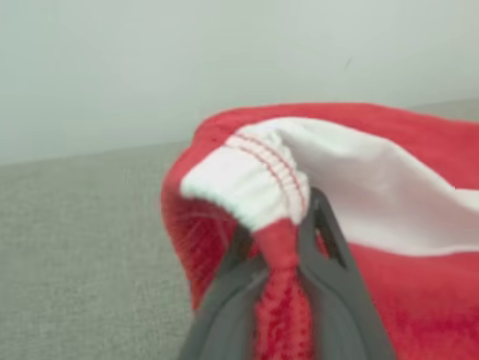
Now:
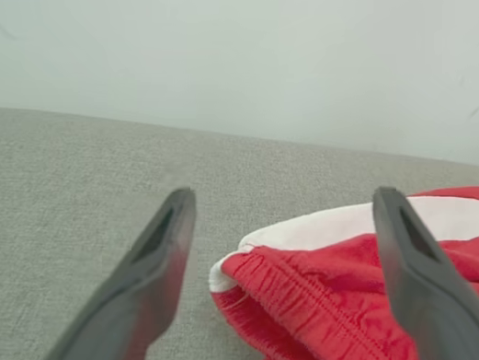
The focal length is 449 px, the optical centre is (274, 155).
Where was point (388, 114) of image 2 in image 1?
[263, 84]
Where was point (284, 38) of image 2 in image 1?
[137, 34]
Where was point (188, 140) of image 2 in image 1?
[56, 175]
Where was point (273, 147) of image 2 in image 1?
[148, 158]
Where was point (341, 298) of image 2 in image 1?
moved
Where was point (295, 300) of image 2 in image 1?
moved
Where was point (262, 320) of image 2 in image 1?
moved
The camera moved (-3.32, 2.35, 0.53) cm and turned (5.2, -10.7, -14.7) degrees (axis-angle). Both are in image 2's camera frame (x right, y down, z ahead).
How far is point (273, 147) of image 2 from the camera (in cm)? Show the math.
Match in image 1: (148, 158)
Lens distortion: small
Corrected for the turn = (148, 158) rotated by (-5.2, 10.7, 14.7) degrees = (232, 177)
Shift in x = 232 − 273 = -41 px
Pixels from centre = 232 − 274 = -42 px
Depth = (focal length × move right − pixels from centre × move ahead) / shift = (449 × (-3.32) − (-42) × 0.53) / (-41) = (-1490.68 − (-22.26)) / (-41) = -1468.42 / (-41) = 35.8 cm
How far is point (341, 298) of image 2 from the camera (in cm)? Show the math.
Match in image 1: it moved, so can't triangulate
Depth ≈ 15.2 cm
